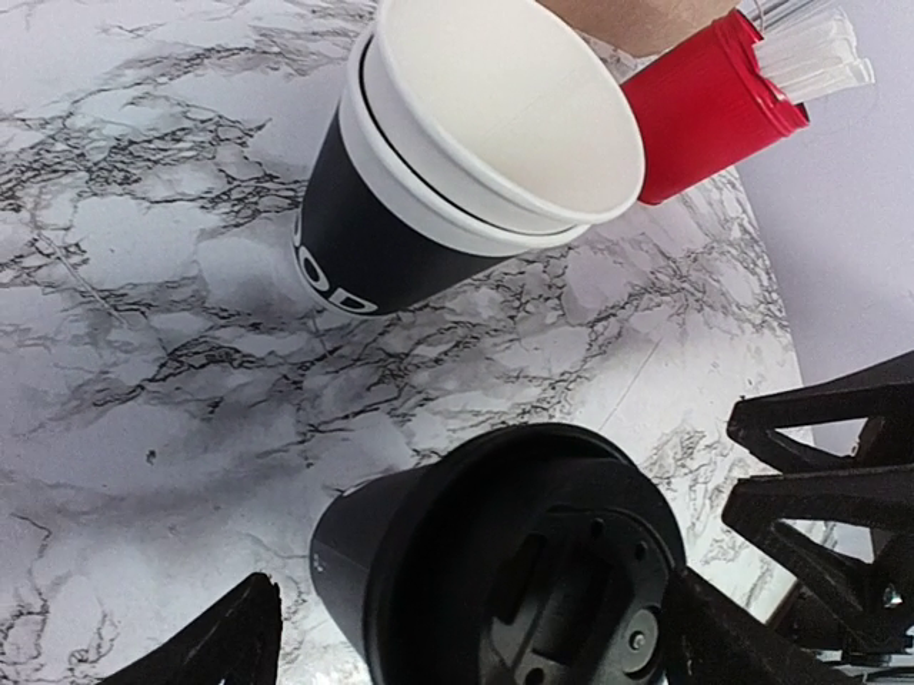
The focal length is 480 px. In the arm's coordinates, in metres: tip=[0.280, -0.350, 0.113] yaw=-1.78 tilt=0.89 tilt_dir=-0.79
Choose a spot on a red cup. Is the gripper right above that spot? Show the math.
Red cup: at (706, 106)
Spot straight below the gripper: (470, 602)
Error right in the picture ≈ 0.205 m
Error up in the picture ≈ 0.263 m
Picture right, in the arm's axes = (cos(yaw), sin(yaw)) = (cos(-1.78), sin(-1.78)) = (-0.208, -0.978)
Picture up, in the arm's axes = (-sin(yaw), cos(yaw)) = (0.978, -0.208)
Move = error right × picture right + error up × picture up = 0.205 × (-0.208, -0.978) + 0.263 × (0.978, -0.208) = (0.215, -0.255) m
New position = tip + move = (0.280, -0.350) + (0.215, -0.255) = (0.495, -0.605) m
Length of the move = √(0.215² + (-0.255)²) = 0.334 m
Lined up (within 0.02 m)? 0.334 ≥ 0.02, so no
